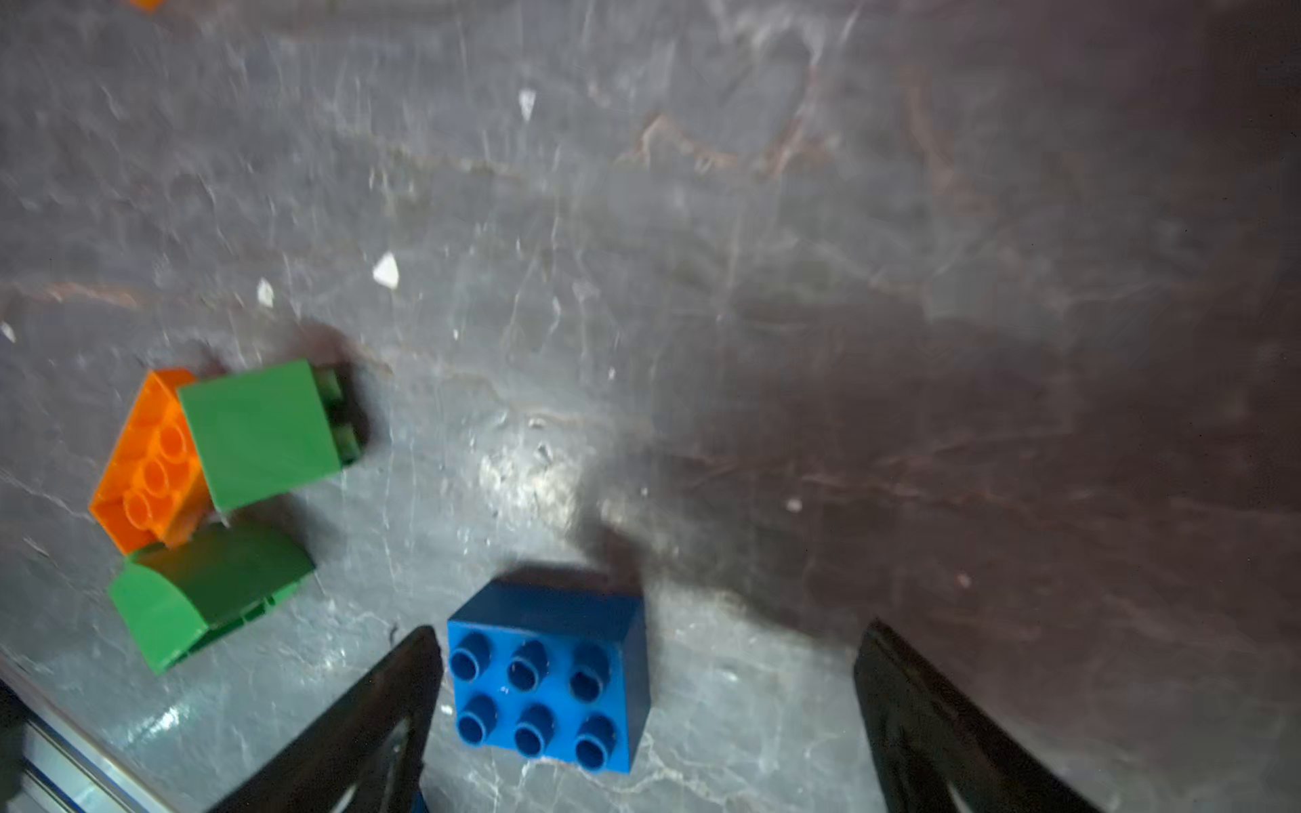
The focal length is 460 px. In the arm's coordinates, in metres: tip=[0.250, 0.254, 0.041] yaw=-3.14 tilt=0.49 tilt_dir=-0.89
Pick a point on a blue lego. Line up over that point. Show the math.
Blue lego: at (547, 675)
Going straight down, the gripper lands at: (670, 590)
Error right in the picture ≈ -0.025 m
Error up in the picture ≈ -0.014 m
Picture right, in the arm's axes = (cos(yaw), sin(yaw)) = (cos(-3.14), sin(-3.14)) = (-1.000, -0.002)
Picture up, in the arm's axes = (-sin(yaw), cos(yaw)) = (0.002, -1.000)
Move = error right * picture right + error up * picture up = -0.025 * (-1.000, -0.002) + (-0.014) * (0.002, -1.000) = (0.025, 0.014) m
Target = tip + move = (0.250, 0.254) + (0.025, 0.014) = (0.275, 0.268) m
Distance to move = sqrt(0.025^2 + 0.014^2) = 0.029 m
Already lined up (within 0.02 m)? 0.029 >= 0.02, so no
